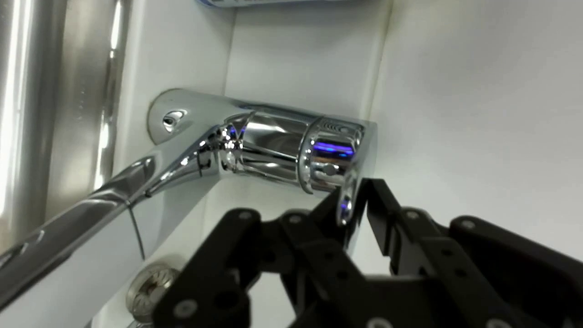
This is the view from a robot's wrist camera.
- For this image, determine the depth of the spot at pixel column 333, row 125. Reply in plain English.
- About 20.1 cm.
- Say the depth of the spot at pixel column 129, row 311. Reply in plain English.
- About 29.3 cm.
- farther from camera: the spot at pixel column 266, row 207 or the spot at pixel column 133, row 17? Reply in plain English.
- the spot at pixel column 266, row 207
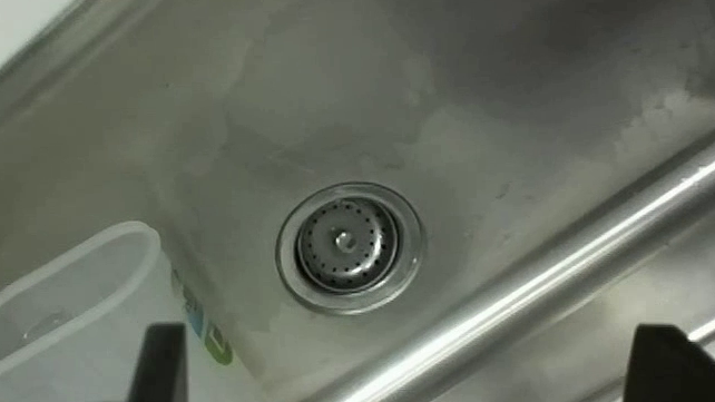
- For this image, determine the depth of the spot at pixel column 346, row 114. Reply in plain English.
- About 60.8 cm.
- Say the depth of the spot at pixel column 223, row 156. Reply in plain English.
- About 59.2 cm.
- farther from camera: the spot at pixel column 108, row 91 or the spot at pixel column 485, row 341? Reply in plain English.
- the spot at pixel column 485, row 341
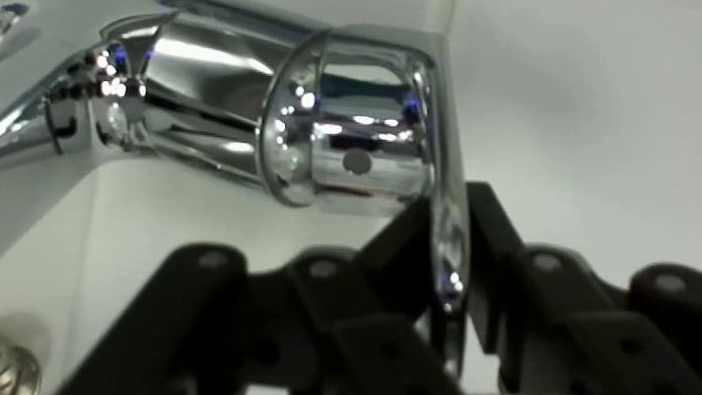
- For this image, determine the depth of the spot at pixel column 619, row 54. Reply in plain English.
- About 23.1 cm.
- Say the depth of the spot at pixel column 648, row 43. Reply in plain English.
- About 22.7 cm.
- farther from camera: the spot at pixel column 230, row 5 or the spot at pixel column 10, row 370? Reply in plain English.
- the spot at pixel column 10, row 370
